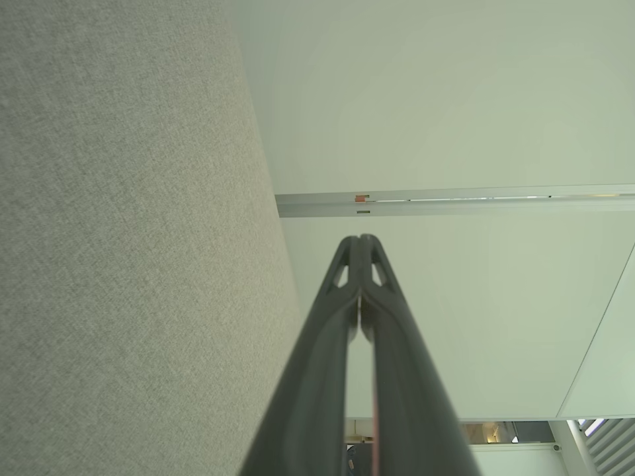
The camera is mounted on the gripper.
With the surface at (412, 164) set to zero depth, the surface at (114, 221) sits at -21 inches.
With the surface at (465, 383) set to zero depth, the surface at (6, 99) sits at -37 inches.
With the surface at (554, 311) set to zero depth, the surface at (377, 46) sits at -10 inches.
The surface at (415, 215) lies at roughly 31 inches from the camera.
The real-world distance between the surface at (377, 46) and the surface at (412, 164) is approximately 10 inches.
